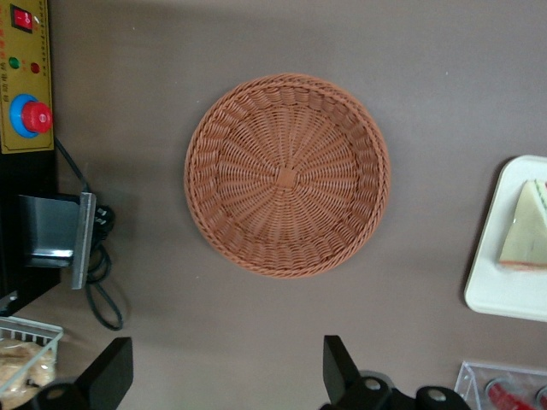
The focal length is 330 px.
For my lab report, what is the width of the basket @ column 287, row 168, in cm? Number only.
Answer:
29.0
